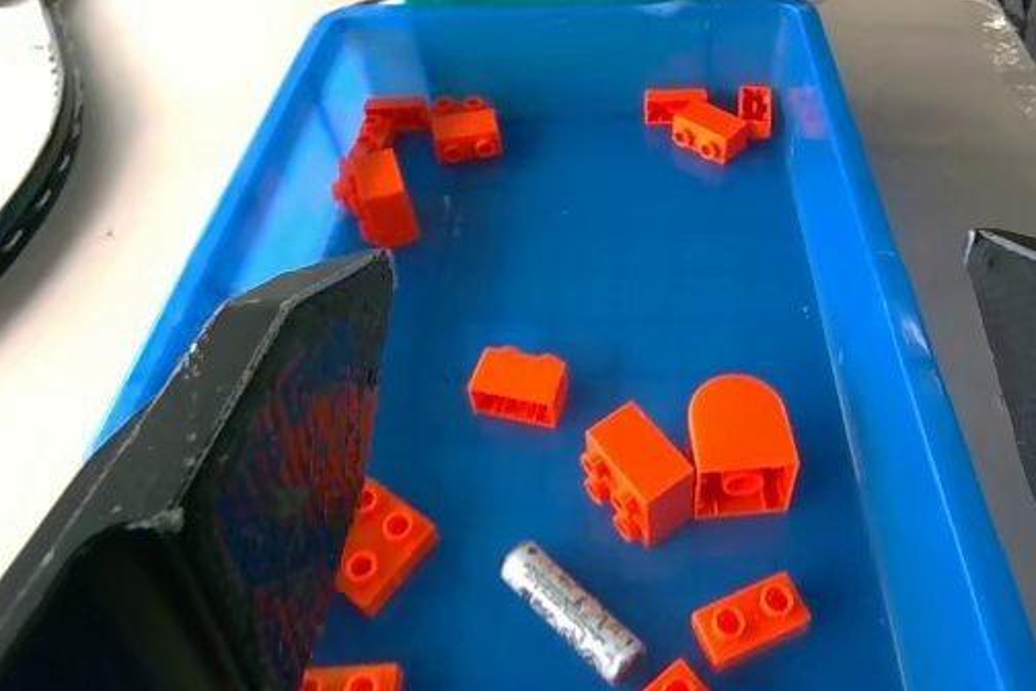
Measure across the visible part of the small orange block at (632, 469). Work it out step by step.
Physical span ≈ 3.9 cm
Endpoints: (596, 423), (677, 527)
Span in pixels = √((677 - 596)² + (527 - 423)²) = 132 px
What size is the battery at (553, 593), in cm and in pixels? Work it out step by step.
Physical span ≈ 4.5 cm
Endpoints: (510, 551), (630, 667)
Span in pixels = √((630 - 510)² + (667 - 551)²) = 167 px
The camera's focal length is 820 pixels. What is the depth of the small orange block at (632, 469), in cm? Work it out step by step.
Depth = focal length × physical span / span in pixels = 820 × 3.9 / 132 = 24.2 cm
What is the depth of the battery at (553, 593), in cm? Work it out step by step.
Depth = focal length × physical span / span in pixels = 820 × 4.5 / 167 = 22.1 cm
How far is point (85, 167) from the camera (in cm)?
38.7
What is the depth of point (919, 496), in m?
0.205
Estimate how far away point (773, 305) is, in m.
0.302
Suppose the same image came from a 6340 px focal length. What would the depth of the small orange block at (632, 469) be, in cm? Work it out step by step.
Depth = focal length × physical span / span in pixels = 6340 × 3.9 / 132 = 187.3 cm
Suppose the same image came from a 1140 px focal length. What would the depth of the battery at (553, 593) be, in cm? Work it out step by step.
Depth = focal length × physical span / span in pixels = 1140 × 4.5 / 167 = 30.7 cm
